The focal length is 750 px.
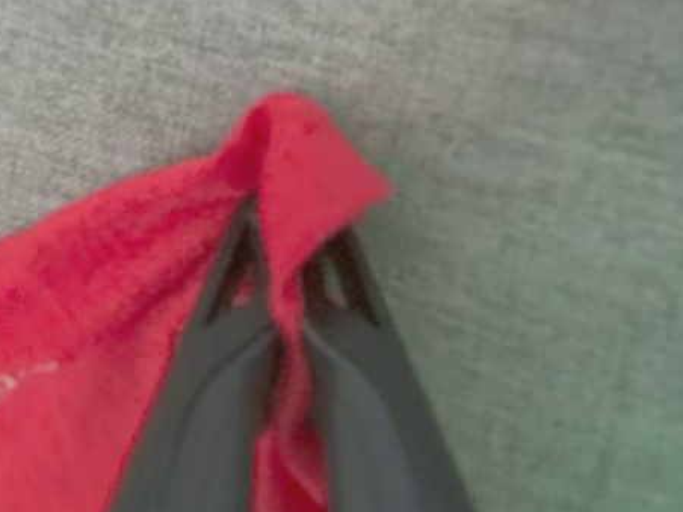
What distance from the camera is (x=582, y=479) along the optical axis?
0.097m

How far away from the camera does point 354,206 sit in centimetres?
8.0

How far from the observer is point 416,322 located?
9.4cm

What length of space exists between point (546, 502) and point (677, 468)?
1.6 cm

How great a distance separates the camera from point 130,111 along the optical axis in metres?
0.091

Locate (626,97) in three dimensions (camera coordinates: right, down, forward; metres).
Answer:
(0.032, -0.018, 0.086)

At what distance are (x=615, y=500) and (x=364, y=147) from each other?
5.3 cm

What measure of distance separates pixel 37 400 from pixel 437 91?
6.7 cm

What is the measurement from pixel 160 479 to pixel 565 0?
66 millimetres

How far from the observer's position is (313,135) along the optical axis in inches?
3.36

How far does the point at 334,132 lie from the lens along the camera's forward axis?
0.284 feet

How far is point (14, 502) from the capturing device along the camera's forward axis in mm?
101

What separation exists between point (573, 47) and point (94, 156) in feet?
0.198

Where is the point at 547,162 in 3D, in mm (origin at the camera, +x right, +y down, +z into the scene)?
(24, -11, 88)

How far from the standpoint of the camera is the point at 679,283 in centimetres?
9.0

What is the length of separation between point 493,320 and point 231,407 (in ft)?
0.121

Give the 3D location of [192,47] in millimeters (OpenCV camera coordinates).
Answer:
(-19, -26, 89)

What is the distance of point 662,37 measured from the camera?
8.4 centimetres
